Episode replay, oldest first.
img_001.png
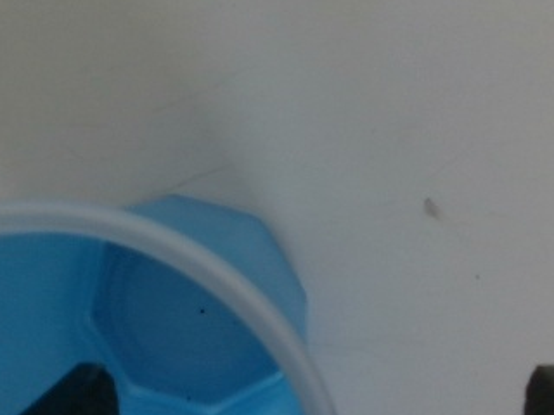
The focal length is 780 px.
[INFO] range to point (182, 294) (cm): 16.5
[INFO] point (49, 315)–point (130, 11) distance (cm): 6.3
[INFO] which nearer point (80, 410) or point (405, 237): point (80, 410)
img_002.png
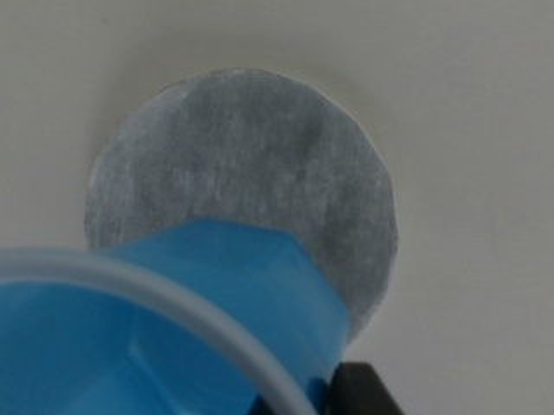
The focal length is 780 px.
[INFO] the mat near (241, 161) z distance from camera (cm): 20.7
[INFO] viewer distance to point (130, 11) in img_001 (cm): 16.0
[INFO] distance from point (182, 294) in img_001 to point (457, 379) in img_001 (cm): 6.0
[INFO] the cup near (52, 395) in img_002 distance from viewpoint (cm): 17.4
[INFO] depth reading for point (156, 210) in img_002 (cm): 21.0
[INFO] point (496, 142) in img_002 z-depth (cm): 20.8
